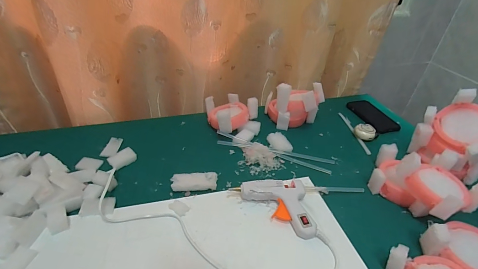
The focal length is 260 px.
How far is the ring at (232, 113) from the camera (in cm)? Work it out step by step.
Edge pixels: (206, 113), (257, 113)
Real span ≈ 13.1 cm
Span in pixels = 257 - 206 = 51 px
Depth = focal length × real span / span in pixels = 260 × 13.1 / 51 = 66.8 cm
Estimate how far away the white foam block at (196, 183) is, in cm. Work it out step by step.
Edge pixels: (170, 181), (217, 178)
Real span ≈ 9.3 cm
Span in pixels = √((217 - 170)² + (181 - 178)²) = 47 px
Depth = focal length × real span / span in pixels = 260 × 9.3 / 47 = 51.4 cm
